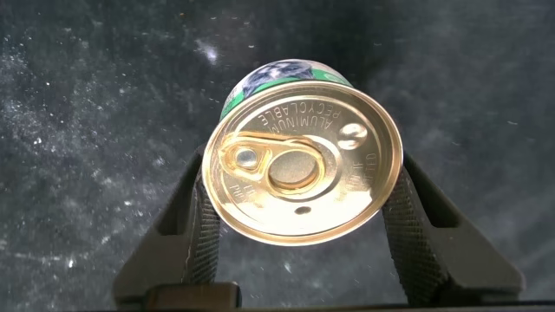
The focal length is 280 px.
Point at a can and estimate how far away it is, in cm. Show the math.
Position in the image: (303, 159)
Endpoints: (248, 236), (350, 84)
Size in pixels = sqrt((350 - 248)^2 + (236 - 84)^2) = 183 px
Real size ≈ 6.4 cm
Distance from the camera = focal length * real size / size in pixels = 280 * 6.4 / 183 = 9.8 cm
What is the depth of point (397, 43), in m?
0.128
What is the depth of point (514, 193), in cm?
18.9
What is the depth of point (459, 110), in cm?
15.1
